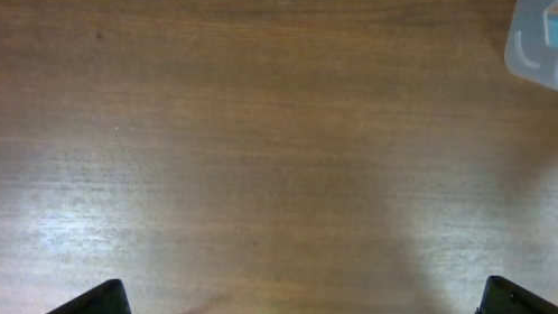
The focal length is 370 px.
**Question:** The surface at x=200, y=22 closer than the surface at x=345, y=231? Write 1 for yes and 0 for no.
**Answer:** 1

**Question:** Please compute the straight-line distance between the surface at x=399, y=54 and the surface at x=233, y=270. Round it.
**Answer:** about 23 centimetres

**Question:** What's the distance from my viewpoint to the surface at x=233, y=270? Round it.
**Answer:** about 33 centimetres

